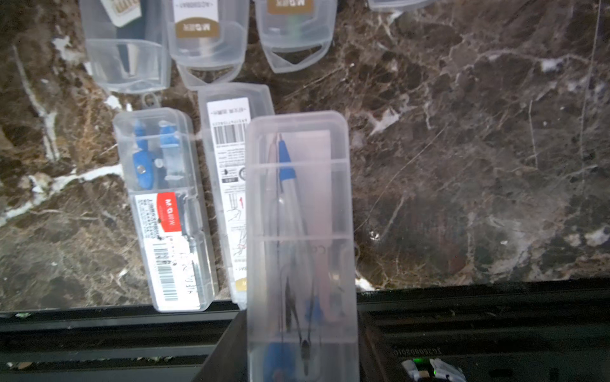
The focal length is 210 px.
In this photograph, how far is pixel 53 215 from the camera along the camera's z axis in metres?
0.159

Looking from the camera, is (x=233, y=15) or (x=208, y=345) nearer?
(x=233, y=15)

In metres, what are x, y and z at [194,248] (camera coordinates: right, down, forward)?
(-0.070, 0.032, 0.140)

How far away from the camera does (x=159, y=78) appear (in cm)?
12.8

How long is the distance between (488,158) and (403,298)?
0.345 feet

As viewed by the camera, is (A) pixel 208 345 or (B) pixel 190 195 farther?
(A) pixel 208 345

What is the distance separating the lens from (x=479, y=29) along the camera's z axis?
0.405 feet

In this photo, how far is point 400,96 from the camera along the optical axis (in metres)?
0.132

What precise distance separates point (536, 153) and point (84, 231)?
0.316 metres

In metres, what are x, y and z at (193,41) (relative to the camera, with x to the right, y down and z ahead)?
(-0.059, -0.078, 0.115)

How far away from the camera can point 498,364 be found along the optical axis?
0.467 feet

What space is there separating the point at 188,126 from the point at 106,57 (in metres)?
0.053

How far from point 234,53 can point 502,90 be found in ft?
0.522

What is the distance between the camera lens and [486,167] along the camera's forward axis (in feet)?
0.450

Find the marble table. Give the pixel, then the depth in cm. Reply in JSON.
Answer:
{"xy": [479, 148], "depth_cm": 13.5}

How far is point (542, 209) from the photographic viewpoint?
14.0 cm

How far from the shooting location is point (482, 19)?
0.402 ft

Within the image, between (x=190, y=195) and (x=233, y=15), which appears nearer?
(x=233, y=15)
